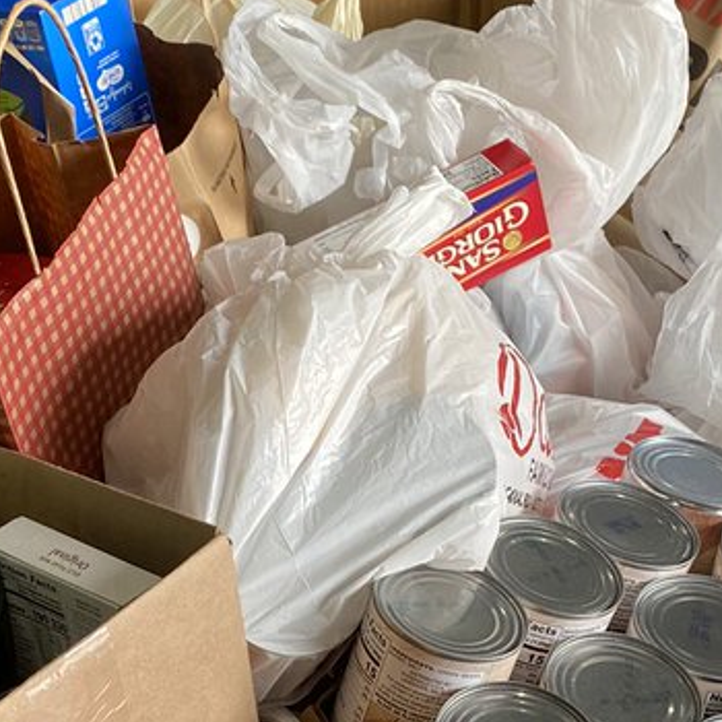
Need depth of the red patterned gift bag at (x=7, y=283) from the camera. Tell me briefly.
Its depth is about 4.1 ft.
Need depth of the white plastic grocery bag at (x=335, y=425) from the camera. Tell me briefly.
3.9 ft, roughly.
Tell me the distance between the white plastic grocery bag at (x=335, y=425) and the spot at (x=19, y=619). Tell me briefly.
Straight line: 0.8 ft.
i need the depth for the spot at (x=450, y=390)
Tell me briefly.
Around 4.0 ft.
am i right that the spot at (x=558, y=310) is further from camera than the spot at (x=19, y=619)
Yep
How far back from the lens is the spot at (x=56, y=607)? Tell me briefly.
3.3 ft, roughly.
